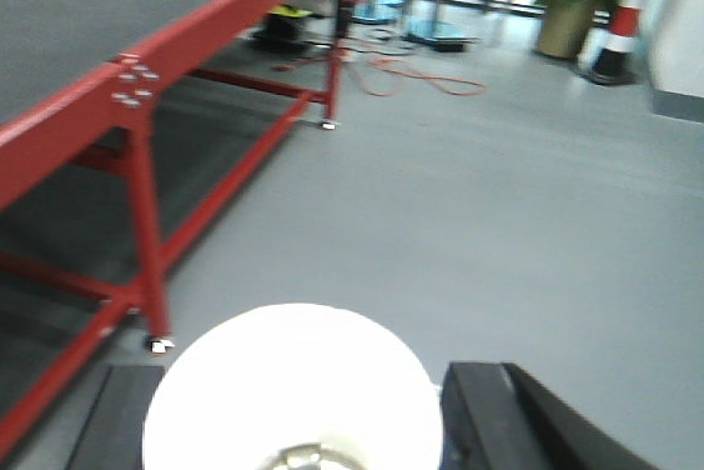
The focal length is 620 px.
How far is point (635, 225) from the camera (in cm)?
213.4
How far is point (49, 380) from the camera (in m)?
1.31
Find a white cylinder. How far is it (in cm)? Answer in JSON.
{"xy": [288, 375], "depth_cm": 13.4}
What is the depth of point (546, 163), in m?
2.44
